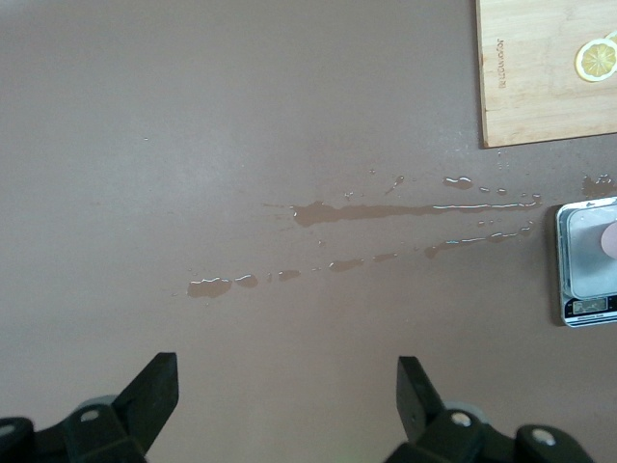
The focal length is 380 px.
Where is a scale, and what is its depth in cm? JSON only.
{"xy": [585, 262], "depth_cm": 57.2}
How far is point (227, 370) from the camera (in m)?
0.64
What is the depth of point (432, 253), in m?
0.61
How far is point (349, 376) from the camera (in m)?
0.64
